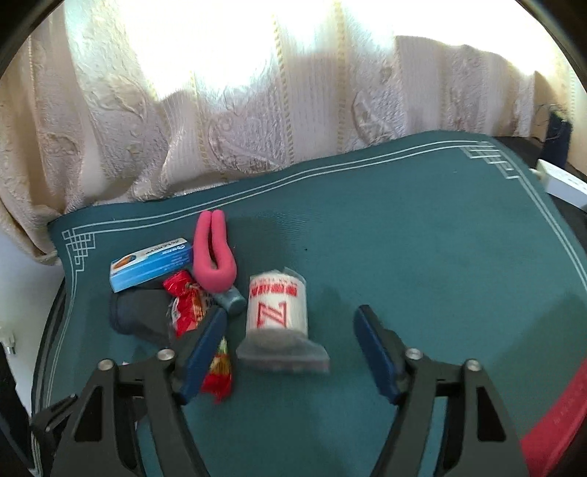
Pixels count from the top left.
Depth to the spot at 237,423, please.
Its depth is about 11.0 centimetres.

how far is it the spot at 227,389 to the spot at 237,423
Just about 2.6 centimetres.

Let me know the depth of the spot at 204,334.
It's 8.5 centimetres away.

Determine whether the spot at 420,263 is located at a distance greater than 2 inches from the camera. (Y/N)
Y

